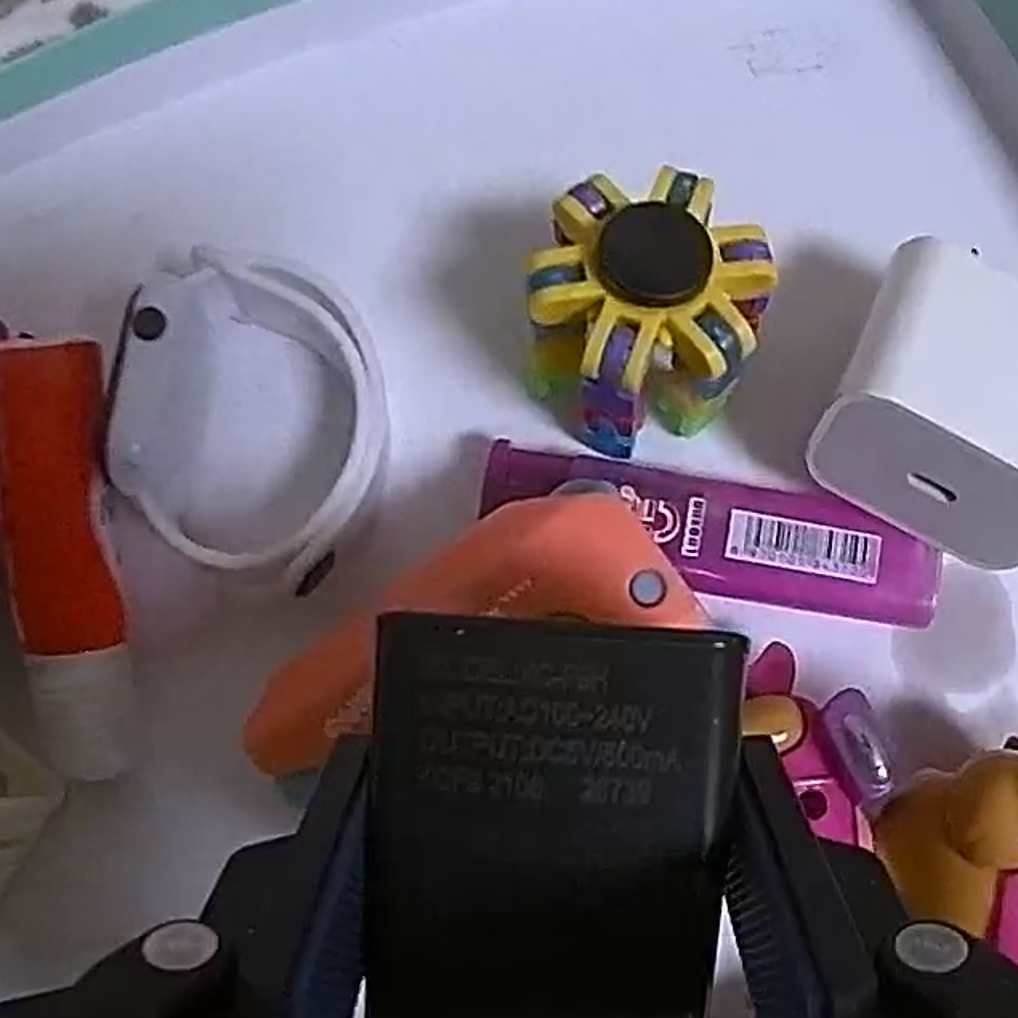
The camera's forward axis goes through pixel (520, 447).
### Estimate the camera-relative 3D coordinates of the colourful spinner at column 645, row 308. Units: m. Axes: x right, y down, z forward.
(0.015, -0.028, 0.143)

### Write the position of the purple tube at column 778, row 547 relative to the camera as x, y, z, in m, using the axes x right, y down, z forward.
(0.040, 0.008, 0.162)

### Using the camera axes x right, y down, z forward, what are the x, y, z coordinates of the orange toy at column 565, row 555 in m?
(0.003, 0.008, 0.141)

